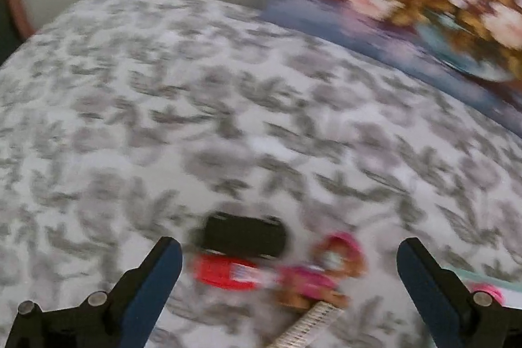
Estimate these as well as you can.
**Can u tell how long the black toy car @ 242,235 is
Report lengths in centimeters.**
7.3 cm

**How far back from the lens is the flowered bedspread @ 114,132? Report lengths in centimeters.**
28.6 cm

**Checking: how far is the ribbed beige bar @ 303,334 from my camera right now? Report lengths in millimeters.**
190 mm

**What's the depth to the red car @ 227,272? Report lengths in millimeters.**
212 mm

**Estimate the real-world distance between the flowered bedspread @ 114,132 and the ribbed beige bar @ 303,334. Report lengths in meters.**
0.291 m

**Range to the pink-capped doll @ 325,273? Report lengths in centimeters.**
20.7 cm

